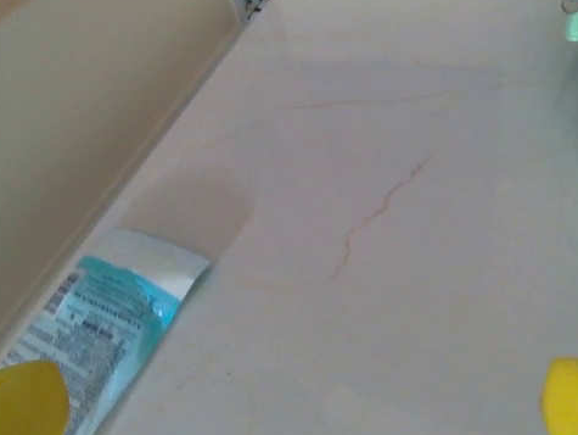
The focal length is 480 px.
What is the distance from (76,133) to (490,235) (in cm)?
31.1

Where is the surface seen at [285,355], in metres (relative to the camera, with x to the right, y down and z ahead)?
(-0.002, 0.069, 0.242)

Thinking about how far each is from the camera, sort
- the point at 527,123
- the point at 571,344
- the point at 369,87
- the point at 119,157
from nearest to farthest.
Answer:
the point at 571,344 → the point at 527,123 → the point at 369,87 → the point at 119,157

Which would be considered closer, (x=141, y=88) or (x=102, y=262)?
(x=102, y=262)

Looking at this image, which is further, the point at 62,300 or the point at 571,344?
the point at 62,300

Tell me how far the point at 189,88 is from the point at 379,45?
17.7 centimetres

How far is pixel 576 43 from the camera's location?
12.76 inches

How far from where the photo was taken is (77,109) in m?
0.374

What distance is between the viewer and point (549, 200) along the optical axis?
0.835ft

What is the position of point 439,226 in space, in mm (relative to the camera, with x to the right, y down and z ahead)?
(83, 5, 264)

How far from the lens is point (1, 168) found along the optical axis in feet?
1.082

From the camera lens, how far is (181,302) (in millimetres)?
278

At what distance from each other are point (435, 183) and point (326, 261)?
80 mm

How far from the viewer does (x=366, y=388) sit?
8.70 inches

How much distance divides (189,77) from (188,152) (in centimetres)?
13.2

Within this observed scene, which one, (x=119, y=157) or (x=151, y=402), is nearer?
(x=151, y=402)

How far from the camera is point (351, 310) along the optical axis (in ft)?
0.811

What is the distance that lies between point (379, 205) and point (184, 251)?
0.122 m

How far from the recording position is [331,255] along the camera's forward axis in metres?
0.271

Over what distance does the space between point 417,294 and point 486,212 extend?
0.062m

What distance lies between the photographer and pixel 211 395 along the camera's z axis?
9.43 inches

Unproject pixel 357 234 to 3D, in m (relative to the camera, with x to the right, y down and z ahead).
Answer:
(0.039, 0.010, 0.275)

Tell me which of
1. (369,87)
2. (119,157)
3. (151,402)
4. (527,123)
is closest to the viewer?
(151,402)
